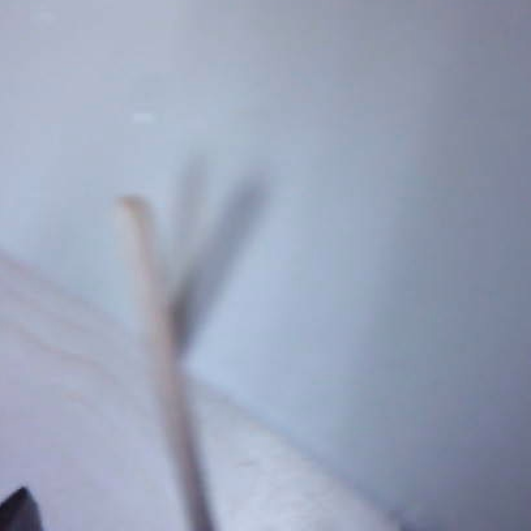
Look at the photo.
find the forward offset of the stick at (167,377) from the fingertips along the gripper's axis
In centimeters, please. No need to be exact.
Roughly 6 centimetres.
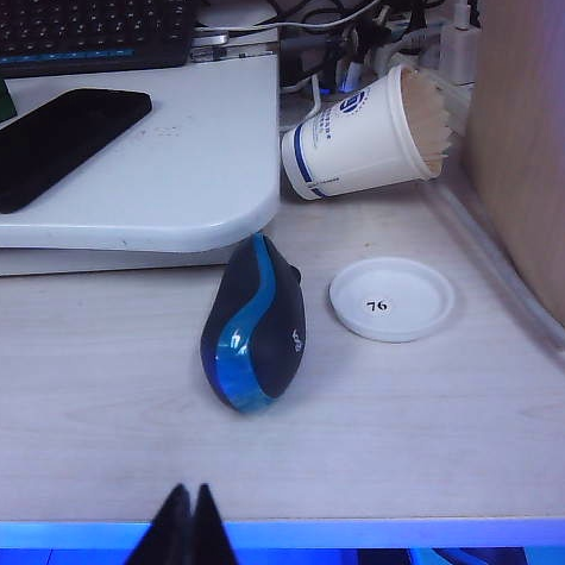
find the forward offset of the tipped cup from the fingertips along the gripper's axis
In centimeters, please. No need to be exact.
Roughly 27 centimetres.
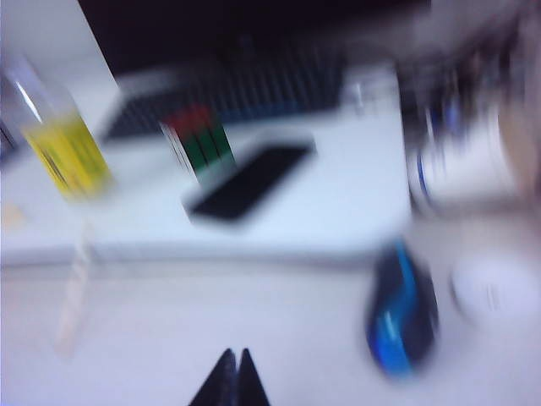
find the forward offset of the bottle at (61,144) from the fingertips along the gripper's axis
In centimeters, please. No need to be exact.
Roughly 34 centimetres.
